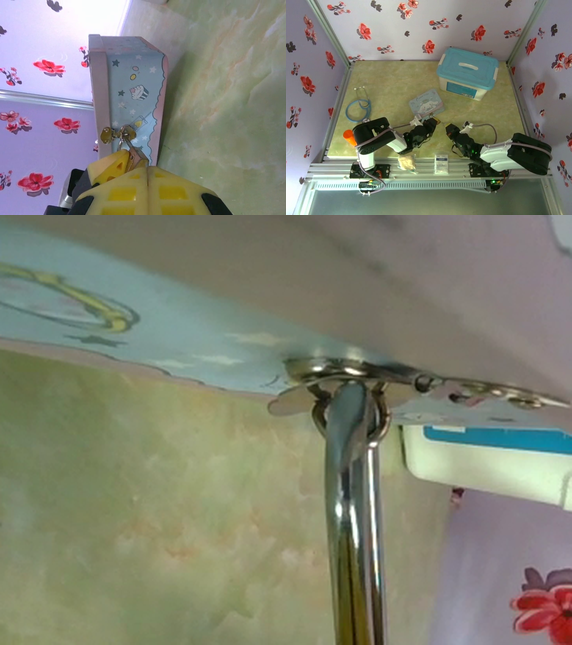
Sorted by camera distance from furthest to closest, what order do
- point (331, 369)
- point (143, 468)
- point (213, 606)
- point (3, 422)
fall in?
point (213, 606) > point (143, 468) > point (3, 422) > point (331, 369)

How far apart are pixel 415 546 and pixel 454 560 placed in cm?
21.9

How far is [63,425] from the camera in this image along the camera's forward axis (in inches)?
4.90

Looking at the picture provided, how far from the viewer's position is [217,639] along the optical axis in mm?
186

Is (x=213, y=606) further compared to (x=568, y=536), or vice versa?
(x=568, y=536)

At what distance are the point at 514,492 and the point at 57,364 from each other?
0.319 metres

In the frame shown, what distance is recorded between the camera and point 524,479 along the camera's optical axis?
0.364 metres

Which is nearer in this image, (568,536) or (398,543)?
(398,543)

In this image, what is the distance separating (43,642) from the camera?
123 millimetres

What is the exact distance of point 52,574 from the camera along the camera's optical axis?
0.124 metres

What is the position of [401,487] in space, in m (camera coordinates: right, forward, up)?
(0.079, 0.410, -0.039)

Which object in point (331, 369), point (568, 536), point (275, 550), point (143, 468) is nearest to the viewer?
point (331, 369)

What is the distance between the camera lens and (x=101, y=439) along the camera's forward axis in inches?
5.29

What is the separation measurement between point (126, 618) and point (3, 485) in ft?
0.161

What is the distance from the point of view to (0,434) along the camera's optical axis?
0.111 m

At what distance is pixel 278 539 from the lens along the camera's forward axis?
0.730ft

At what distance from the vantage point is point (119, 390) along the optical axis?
0.455 ft

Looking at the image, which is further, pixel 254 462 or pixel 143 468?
pixel 254 462

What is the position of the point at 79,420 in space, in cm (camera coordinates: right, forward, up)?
(-4.1, 12.8, 0.2)

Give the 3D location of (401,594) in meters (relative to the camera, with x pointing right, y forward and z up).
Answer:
(0.085, 0.440, -0.120)

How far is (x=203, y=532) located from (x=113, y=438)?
48 mm

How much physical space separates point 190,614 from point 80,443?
0.216 ft
